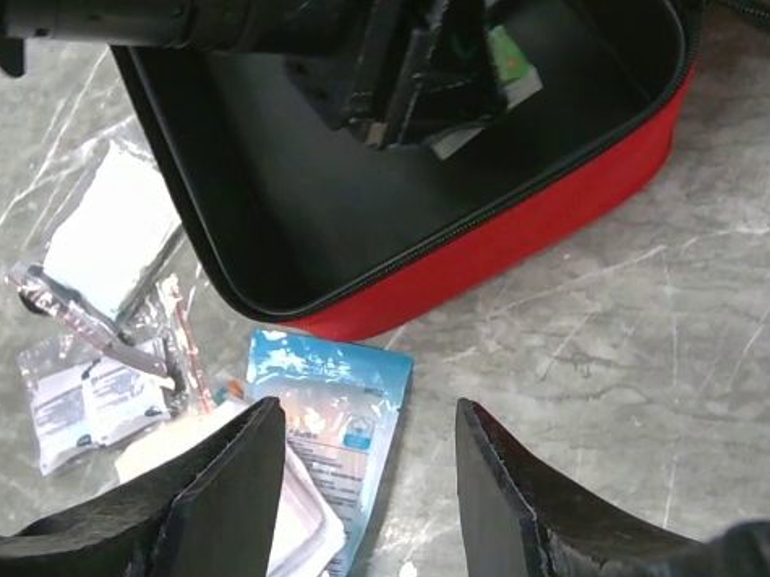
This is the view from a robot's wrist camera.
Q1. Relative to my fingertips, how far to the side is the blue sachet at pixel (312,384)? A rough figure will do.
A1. 4cm to the left

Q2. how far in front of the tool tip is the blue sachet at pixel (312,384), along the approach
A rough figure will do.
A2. 12cm

